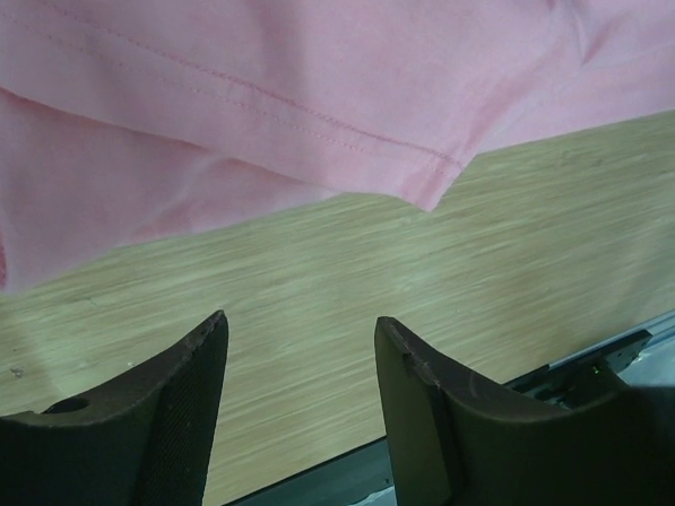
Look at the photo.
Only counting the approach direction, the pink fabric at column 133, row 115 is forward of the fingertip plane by 3.5 cm.
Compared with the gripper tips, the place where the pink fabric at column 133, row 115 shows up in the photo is higher.
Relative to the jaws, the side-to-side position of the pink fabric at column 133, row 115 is 4.9 cm left.
